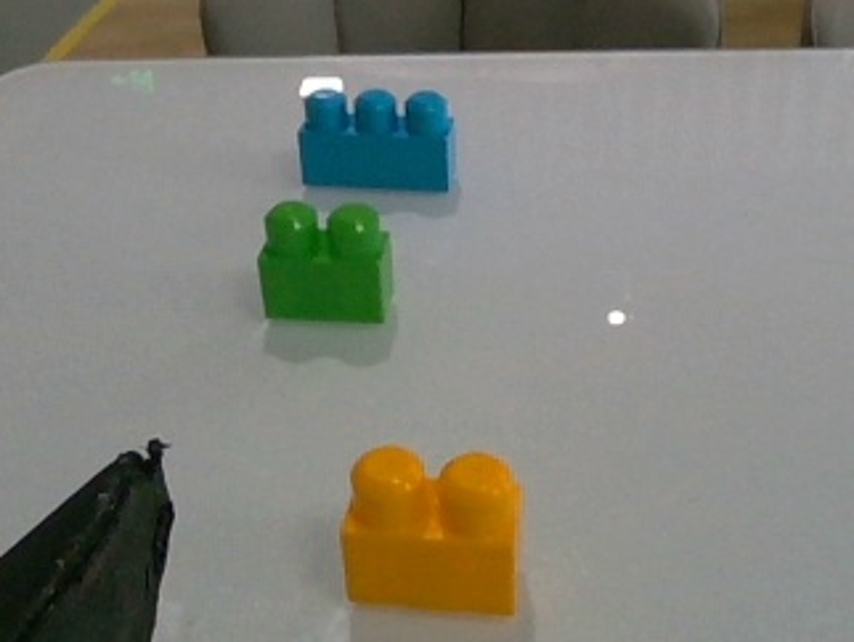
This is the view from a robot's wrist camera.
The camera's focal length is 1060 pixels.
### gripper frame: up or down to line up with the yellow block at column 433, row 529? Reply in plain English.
Go down.

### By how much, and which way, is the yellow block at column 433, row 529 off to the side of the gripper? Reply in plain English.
About 0.022 meters to the left, I think.

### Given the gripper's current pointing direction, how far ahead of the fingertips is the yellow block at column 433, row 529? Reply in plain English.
Roughly 0.192 meters ahead of the tips.

